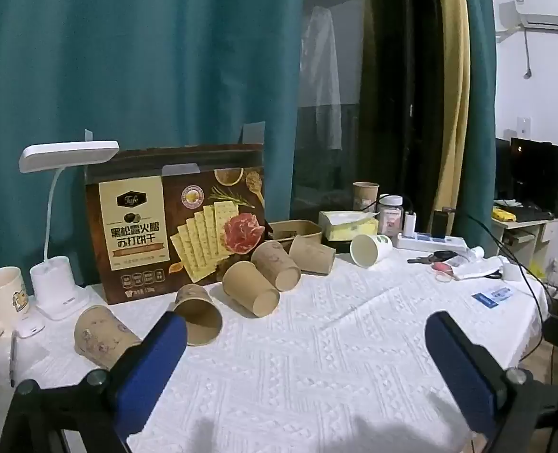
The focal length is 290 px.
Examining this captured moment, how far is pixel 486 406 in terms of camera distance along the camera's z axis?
53 mm

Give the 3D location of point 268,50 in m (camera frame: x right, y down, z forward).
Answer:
(-0.031, -0.384, 0.559)

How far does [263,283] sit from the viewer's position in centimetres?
46.4

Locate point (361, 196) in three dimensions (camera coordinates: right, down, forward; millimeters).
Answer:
(231, -85, 803)

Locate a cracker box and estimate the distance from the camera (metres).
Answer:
(180, 220), 0.500 metres

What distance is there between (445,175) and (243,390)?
1127mm

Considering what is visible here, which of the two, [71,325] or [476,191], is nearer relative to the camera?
[71,325]

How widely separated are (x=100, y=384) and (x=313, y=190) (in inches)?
60.67

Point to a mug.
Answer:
(3,301)

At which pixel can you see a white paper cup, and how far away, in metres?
[370,249], 0.614 metres

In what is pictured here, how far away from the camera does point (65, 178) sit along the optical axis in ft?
1.56

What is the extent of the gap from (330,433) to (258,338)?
0.610 feet

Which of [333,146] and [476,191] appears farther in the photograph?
[333,146]

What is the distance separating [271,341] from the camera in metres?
0.40

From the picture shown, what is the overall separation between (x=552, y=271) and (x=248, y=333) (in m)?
2.56

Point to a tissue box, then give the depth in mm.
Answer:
[346,224], 676 mm

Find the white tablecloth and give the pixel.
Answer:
(308, 372)

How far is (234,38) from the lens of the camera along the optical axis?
0.55 m

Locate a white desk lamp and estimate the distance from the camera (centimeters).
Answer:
[54, 283], 41.7 centimeters

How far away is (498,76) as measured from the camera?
160.9cm

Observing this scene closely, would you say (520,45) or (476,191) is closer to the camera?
(476,191)

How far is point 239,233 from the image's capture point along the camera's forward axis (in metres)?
0.57

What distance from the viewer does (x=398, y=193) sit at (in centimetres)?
131.2
